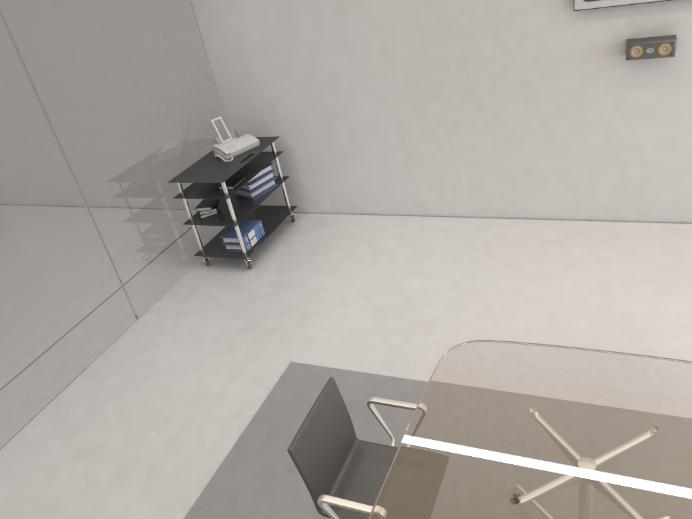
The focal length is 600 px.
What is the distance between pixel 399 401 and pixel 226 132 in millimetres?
3909

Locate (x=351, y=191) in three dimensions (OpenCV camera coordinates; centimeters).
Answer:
(5, -64, 568)

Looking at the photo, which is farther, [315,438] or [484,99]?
[484,99]

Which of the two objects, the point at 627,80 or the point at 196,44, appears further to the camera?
the point at 196,44

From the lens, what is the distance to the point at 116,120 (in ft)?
14.9

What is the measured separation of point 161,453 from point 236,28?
3584 millimetres

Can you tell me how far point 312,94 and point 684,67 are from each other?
287cm

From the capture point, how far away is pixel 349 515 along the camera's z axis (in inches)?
97.1

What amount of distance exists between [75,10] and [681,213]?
469cm

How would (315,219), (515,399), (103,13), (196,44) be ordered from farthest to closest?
(315,219), (196,44), (103,13), (515,399)

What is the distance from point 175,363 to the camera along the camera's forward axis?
14.1ft

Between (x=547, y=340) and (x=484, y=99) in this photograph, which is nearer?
(x=547, y=340)

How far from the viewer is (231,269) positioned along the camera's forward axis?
5317 millimetres

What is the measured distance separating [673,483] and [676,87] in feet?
10.3

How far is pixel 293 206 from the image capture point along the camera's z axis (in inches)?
232

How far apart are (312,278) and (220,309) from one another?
0.78 metres

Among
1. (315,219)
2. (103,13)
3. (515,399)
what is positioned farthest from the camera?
(315,219)

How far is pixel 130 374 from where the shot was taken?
14.0 ft

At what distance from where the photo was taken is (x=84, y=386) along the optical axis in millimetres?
4244

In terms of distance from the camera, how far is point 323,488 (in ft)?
8.25

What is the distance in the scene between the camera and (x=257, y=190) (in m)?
5.43

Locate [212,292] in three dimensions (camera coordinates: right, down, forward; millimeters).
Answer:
(-1122, 275, 5037)

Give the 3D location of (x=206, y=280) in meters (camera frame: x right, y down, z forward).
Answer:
(-1.22, 0.18, 5.23)
